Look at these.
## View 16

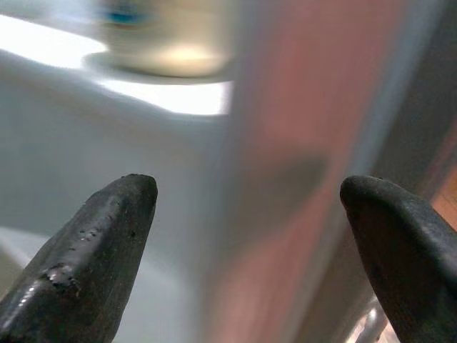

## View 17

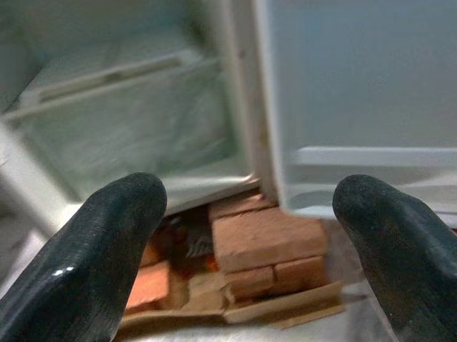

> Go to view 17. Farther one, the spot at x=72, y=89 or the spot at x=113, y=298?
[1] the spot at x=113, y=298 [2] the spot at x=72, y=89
[2] the spot at x=72, y=89
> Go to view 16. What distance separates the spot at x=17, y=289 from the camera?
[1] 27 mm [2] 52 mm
[2] 52 mm
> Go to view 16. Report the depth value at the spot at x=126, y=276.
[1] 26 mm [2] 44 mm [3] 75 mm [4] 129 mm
[3] 75 mm
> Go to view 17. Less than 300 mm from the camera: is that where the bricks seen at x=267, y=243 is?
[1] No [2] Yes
[1] No
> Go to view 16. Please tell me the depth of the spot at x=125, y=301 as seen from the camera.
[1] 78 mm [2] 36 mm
[1] 78 mm
